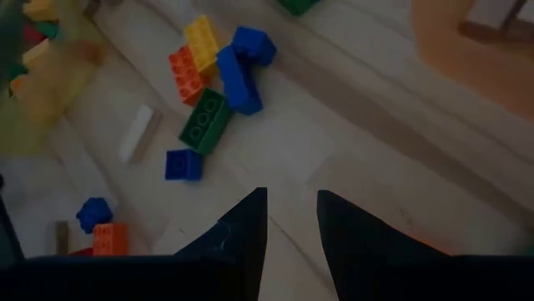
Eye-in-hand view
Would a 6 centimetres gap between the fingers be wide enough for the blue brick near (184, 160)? Yes.
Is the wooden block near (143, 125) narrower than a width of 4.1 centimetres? Yes.
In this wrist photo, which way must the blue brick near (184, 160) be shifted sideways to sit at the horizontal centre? Right.
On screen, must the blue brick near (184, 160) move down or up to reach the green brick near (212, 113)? Up.
